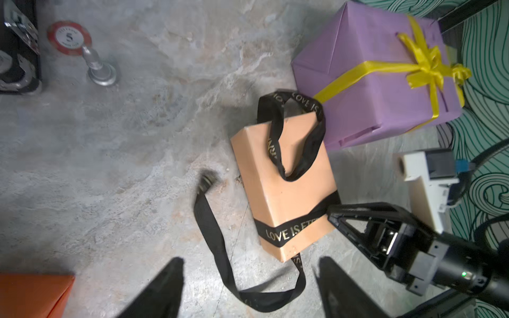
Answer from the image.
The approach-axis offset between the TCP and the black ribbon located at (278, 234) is ten centimetres.
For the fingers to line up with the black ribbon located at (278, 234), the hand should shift three centimetres right.
